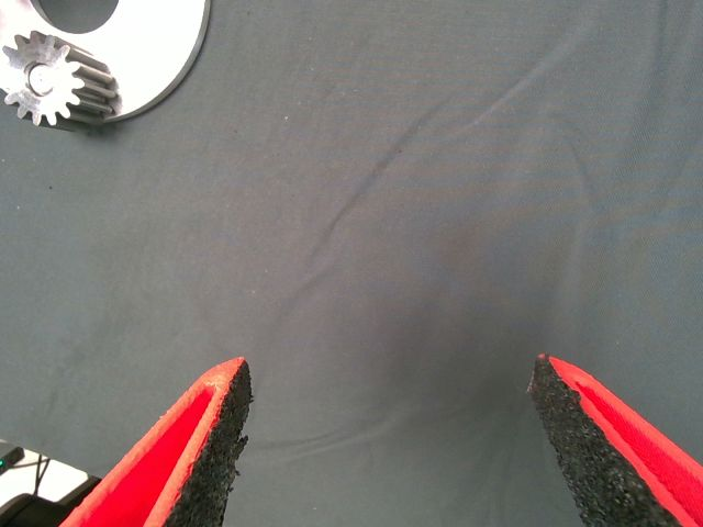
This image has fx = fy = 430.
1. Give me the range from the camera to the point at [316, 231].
24.2 centimetres
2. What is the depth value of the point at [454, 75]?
22.4 centimetres
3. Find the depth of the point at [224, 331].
25.4 centimetres
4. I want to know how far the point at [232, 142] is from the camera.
23.4 centimetres
